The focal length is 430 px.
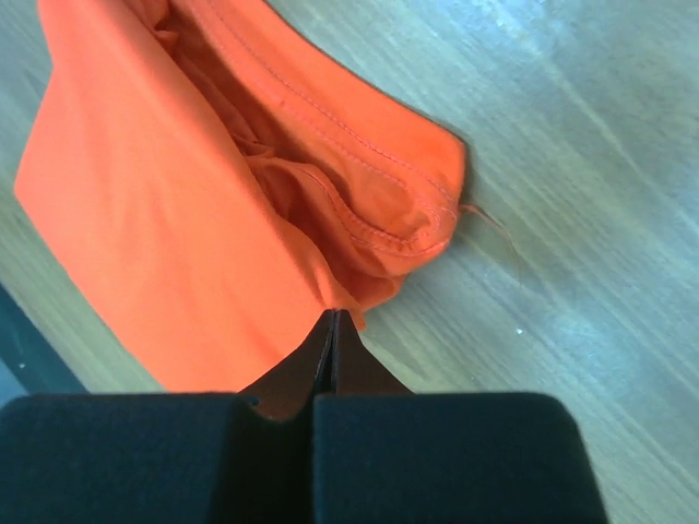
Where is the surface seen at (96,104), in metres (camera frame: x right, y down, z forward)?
(-0.137, -0.087, 0.230)

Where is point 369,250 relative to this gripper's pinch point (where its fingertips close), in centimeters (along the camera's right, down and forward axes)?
(1.3, -2.5, 3.1)

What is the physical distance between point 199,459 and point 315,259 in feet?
0.485

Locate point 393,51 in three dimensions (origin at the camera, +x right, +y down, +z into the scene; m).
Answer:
(0.016, -0.081, 0.163)

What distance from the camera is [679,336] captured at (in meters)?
0.151

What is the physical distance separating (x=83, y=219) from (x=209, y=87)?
0.456 feet

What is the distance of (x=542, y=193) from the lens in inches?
6.13

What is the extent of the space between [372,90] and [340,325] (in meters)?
0.097

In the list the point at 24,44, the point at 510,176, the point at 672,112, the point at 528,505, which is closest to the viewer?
the point at 528,505

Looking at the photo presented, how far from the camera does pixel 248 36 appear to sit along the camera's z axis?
0.187 metres

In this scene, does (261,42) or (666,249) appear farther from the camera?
(261,42)

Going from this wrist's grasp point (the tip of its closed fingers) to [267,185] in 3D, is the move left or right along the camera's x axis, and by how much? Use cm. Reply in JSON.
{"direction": "left", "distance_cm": 3.2}

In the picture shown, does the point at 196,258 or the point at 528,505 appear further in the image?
the point at 196,258

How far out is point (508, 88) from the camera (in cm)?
14.9

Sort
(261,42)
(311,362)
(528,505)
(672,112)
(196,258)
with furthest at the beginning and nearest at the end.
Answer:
1. (196,258)
2. (261,42)
3. (672,112)
4. (311,362)
5. (528,505)

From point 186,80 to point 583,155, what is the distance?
0.162 metres

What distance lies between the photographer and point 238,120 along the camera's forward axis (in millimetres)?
200

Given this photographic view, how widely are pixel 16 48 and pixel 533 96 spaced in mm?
310

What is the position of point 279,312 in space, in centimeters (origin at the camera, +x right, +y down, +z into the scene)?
(-3.4, 2.2, 20.3)

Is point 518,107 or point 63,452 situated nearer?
point 63,452

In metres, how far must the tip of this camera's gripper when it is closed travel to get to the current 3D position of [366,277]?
0.043

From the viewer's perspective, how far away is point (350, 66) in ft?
0.567

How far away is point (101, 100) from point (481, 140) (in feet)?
0.650

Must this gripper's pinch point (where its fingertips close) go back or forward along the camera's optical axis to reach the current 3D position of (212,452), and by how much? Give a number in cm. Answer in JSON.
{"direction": "back", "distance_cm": 11.5}

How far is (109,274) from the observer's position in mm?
277

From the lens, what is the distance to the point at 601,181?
14.6cm

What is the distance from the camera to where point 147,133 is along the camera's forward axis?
212 millimetres
